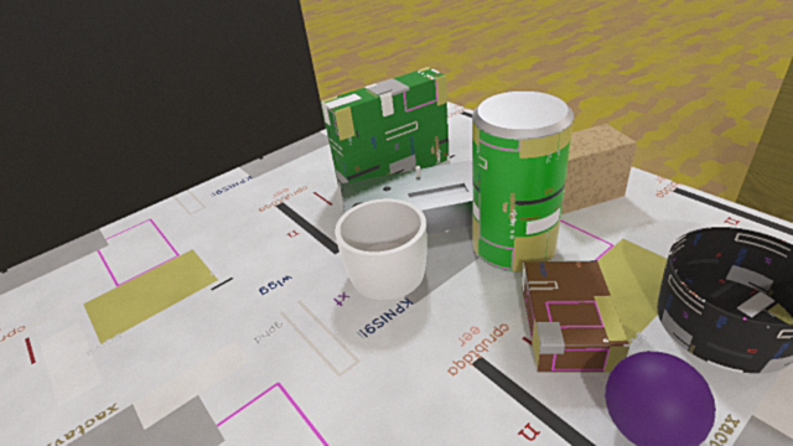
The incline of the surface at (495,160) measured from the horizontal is 90 deg.
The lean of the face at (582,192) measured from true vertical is 0 deg.
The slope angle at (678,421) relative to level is 54 deg.
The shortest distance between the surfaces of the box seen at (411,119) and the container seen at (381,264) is 3 inches.
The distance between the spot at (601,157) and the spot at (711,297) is 5 inches.
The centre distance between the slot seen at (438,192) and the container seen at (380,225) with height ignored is 3 inches.
